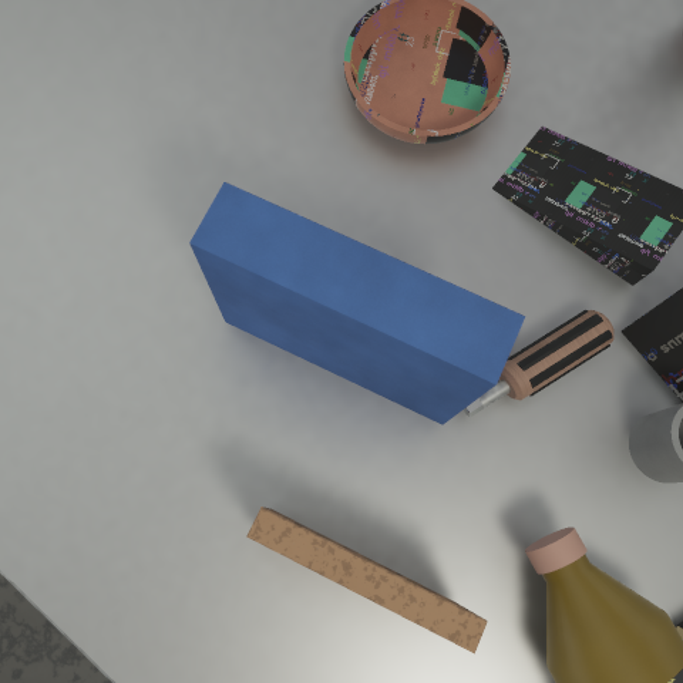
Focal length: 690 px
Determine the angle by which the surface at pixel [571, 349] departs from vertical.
82°

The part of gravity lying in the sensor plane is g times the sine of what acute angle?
15°

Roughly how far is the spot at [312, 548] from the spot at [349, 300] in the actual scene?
5 inches

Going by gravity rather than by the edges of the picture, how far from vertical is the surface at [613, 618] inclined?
60°

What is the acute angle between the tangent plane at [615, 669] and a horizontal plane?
21°

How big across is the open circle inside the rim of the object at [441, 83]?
4 inches

